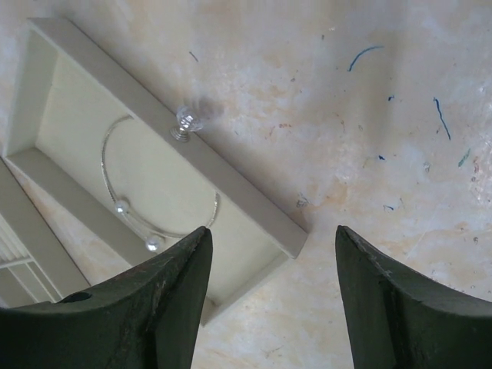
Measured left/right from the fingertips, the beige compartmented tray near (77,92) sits 0.153 m to the left.
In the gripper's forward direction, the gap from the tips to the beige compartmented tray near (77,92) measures 0.138 m.
